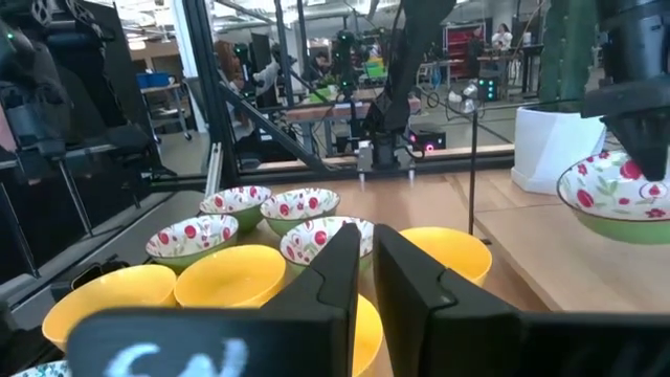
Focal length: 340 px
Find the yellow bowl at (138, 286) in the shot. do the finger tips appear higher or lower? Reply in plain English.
The finger tips are higher in the shot.
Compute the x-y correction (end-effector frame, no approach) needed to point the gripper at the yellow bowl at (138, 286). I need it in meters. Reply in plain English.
In the plane at right angles to the fingers, the tool must move to align with the yellow bowl at (138, 286) by 0.244 metres to the left and 0.198 metres down.
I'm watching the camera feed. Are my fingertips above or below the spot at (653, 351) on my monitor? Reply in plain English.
The fingertips appear above the spot at (653, 351) in the photo.
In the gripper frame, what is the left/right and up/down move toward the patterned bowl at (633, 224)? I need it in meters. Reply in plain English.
To line the gripper up with the patterned bowl at (633, 224) in its own frame, it should move 0.288 metres to the right and 0.096 metres down.
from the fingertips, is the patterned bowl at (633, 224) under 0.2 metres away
No.
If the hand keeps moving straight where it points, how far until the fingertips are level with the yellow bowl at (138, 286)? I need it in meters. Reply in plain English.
Depth-wise, along the approach, the yellow bowl at (138, 286) lies in front of the fingers by 0.237 metres.
